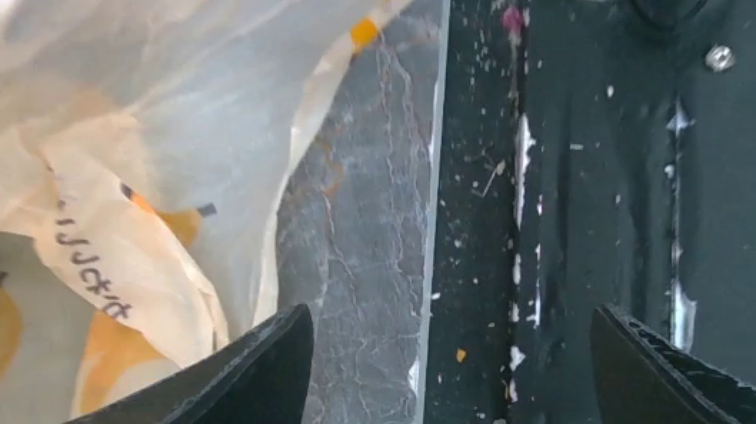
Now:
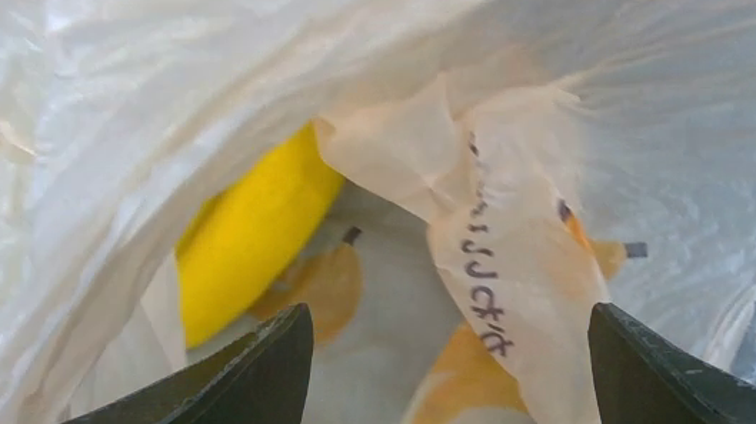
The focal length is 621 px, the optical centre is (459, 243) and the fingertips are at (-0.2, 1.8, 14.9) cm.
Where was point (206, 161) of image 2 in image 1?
out of view
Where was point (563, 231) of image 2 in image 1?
[132, 206]
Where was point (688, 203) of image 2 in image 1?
[231, 166]
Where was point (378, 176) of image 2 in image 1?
out of view
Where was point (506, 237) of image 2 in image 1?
[91, 223]
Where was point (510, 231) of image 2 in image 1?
[91, 217]
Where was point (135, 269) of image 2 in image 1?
out of view
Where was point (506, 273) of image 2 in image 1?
[104, 253]
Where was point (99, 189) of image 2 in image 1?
out of view
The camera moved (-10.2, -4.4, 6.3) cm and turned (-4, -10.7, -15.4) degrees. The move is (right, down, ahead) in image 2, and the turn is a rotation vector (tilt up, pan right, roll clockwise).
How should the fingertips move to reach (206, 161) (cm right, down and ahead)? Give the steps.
Same point in image 1: out of view, so can't triangulate
Depth by eye ≈ 18.5 cm
Right of the camera = (x − centre x) × depth / focal length = (206 − 459) × 18.5 / 621 = -7.5 cm
Down from the camera = (y − centre y) × depth / focal length = (161 − 243) × 18.5 / 621 = -2.4 cm
Offset = (right, down, depth) − fingertips = (-7.5, -2.4, 18.5) − (-0.2, 1.8, 14.9) = (-7.3, -4.2, 3.6) cm
Between the fingers? no
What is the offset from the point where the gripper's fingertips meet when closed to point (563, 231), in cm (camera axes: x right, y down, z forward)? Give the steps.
Same point in image 1: (132, 206)
Lens distortion: small
Without the rotation = (132, 206) rotated by (4, 10.7, 15.4) degrees = (290, 101)
Shift in x = 290 − 563 = -273 px
Pixels from centre = 290 − 459 = -169 px
Depth = (focal length × move right − pixels from centre × move ahead) / shift = (621 × (-10.2) − (-169) × 6.3) / (-273) = (-6334.2 − (-1064.7)) / (-273) = -5269.5 / (-273) = 19.3 cm
Right of the camera = (x − centre x) × depth / focal length = (563 − 459) × 19.3 / 621 = 3.2 cm
Down from the camera = (y − centre y) × depth / focal length = (231 − 243) × 19.3 / 621 = -0.4 cm
Offset = (right, down, depth) − fingertips = (3.2, -0.4, 19.3) − (-0.2, 1.8, 14.9) = (3.4, -2.2, 4.4) cm
Between the fingers? no
